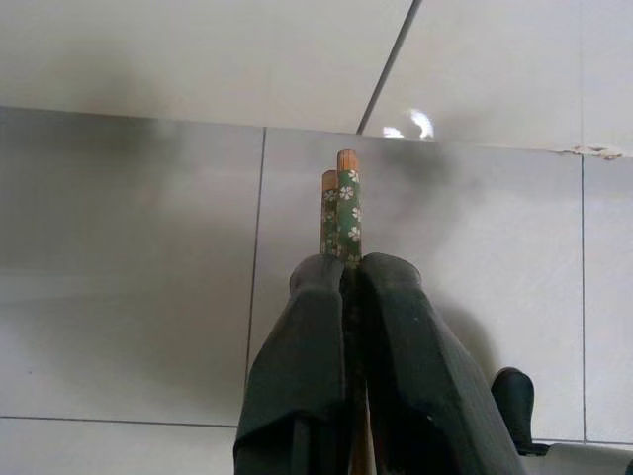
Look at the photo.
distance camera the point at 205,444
25.7 in
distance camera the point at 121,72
19.4 in
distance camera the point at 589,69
16.0 in
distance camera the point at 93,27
15.5 in
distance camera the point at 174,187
27.3 in
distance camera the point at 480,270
28.0 in
